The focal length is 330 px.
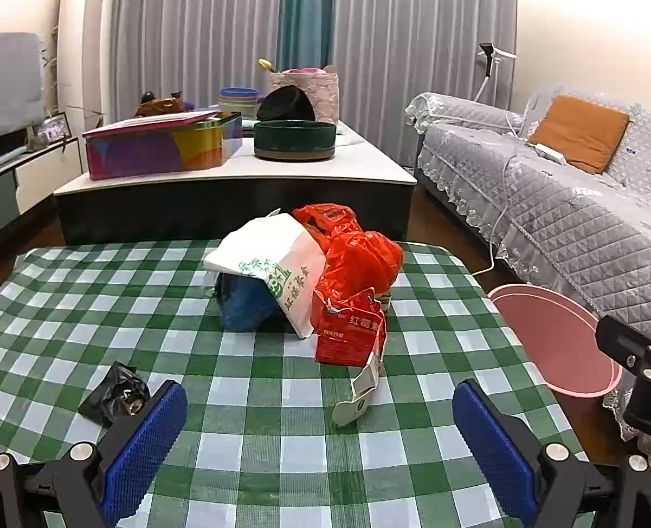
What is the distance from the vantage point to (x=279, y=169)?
0.476 m

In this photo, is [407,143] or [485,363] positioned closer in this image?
[485,363]

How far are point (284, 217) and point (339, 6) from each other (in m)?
2.189

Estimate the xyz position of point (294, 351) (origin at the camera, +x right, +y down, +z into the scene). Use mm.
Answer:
(-29, 80, 298)

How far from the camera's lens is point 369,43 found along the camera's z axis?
188.2 centimetres

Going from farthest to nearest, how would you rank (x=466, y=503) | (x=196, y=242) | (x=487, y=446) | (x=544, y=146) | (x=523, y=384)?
(x=544, y=146), (x=196, y=242), (x=523, y=384), (x=466, y=503), (x=487, y=446)

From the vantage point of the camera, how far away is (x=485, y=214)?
1119 millimetres

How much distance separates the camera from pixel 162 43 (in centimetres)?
170.0

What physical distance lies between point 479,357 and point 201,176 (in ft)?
1.369

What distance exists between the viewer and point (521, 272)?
2.966 feet

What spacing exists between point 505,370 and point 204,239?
1.422 ft

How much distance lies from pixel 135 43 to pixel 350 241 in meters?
2.445

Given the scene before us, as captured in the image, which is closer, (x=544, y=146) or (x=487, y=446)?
(x=487, y=446)

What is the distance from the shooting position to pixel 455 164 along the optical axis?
135.0 cm

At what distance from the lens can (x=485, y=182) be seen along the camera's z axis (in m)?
1.111

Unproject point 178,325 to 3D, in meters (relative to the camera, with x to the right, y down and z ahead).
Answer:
(-0.152, 0.062, 0.316)

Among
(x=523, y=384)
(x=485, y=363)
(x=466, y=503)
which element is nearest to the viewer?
(x=466, y=503)

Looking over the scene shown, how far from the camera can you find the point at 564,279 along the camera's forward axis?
28.03 inches

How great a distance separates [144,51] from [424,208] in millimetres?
2104

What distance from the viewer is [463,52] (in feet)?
6.277

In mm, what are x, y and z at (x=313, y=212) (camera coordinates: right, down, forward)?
(-14, -59, 376)

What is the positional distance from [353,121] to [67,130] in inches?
72.42

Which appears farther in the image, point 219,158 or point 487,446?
point 219,158
